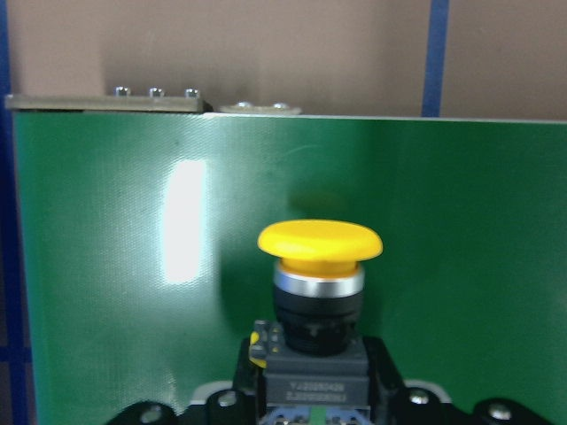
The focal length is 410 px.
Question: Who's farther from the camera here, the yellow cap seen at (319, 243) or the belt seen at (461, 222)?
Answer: the belt

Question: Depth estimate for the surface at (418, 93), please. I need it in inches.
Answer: 9.0 in

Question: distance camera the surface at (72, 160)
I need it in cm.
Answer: 16.8 cm

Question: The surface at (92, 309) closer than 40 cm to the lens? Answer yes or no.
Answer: yes

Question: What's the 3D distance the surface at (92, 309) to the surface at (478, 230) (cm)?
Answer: 16.8 cm

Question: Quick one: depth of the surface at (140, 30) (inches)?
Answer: 8.8 in

